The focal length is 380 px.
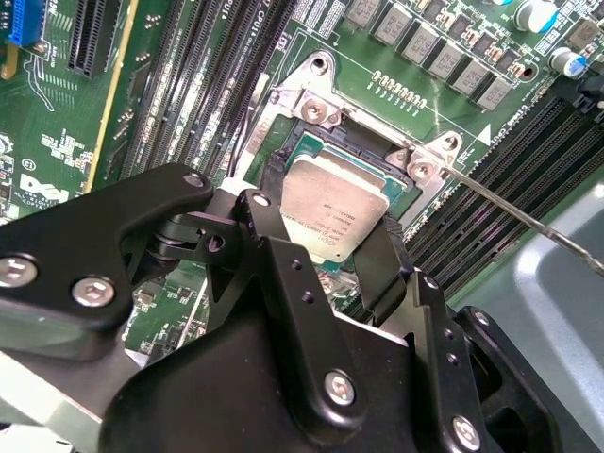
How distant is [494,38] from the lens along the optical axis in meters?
0.117

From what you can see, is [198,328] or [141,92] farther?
[198,328]

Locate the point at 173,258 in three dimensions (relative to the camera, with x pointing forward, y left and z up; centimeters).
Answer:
(10.5, 3.6, -1.0)

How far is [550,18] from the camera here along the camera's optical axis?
0.107 metres

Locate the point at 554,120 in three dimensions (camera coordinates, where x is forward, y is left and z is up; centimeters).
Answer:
(13.0, -8.9, 3.6)

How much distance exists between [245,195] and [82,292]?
0.190ft

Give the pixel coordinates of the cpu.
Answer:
(343, 209)

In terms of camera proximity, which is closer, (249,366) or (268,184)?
(249,366)

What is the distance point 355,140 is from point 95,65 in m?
0.090

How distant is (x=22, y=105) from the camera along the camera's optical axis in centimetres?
13.3

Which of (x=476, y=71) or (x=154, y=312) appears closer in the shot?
(x=476, y=71)

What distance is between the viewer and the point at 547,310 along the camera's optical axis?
0.149m

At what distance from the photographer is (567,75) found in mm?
117

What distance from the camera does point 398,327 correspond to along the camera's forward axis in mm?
108

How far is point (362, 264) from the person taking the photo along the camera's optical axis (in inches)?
5.93

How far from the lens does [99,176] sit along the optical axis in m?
0.119

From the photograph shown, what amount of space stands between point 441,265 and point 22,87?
0.593ft

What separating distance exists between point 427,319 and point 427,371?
0.019 m
